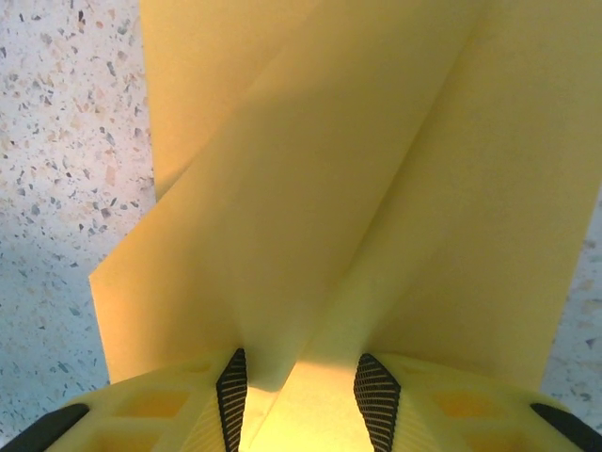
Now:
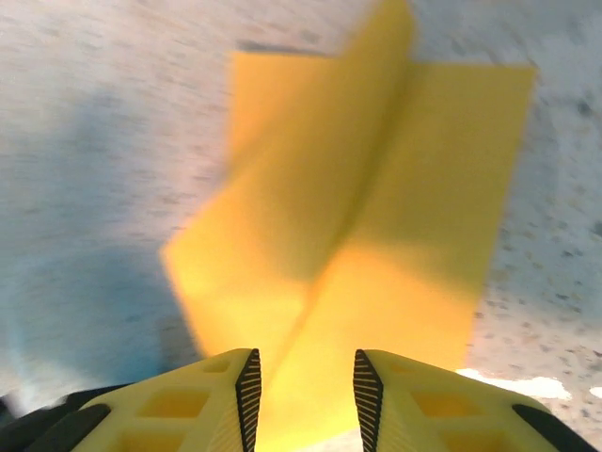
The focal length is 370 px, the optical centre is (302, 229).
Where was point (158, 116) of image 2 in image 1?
[79, 81]
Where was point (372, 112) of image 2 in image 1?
[439, 87]
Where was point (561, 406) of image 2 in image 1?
out of view
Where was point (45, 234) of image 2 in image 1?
out of view
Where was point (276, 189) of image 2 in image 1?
[273, 203]
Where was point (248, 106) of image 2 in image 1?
[227, 70]
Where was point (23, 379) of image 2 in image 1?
out of view
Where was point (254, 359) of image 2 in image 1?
on the gripper
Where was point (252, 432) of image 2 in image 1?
on the gripper
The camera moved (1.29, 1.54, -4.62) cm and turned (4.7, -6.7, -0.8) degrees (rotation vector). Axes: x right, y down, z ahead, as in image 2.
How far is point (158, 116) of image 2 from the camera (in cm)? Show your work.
In image 1: (79, 81)
Lens distortion: small
With the camera's turn undone = (79, 81) rotated by (-4.7, 6.7, 0.8) degrees = (141, 120)
Disparity in x = 141 − 158 = -17 px
Pixels from centre = 141 − 302 = -161 px
Depth = (focal length × move right − pixels from centre × move ahead) ÷ disparity = (370 × 1.29 − (-161) × (-4.62)) ÷ (-17) = (477.3 − 743.82) ÷ (-17) = -266.52 ÷ (-17) = 15.7 cm
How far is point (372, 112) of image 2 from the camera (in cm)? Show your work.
In image 1: (439, 87)
Lens distortion: small
With the camera's turn undone = (439, 87) rotated by (-4.7, 6.7, 0.8) degrees = (488, 117)
Disparity in x = 488 − 372 = 116 px
Pixels from centre = 488 − 302 = 186 px
Depth = (focal length × move right − pixels from centre × move ahead) ÷ disparity = (370 × 1.29 − 186 × (-4.62)) ÷ 116 = (477.3 − (-859.32)) ÷ 116 = 1336.62 ÷ 116 = 11.5 cm
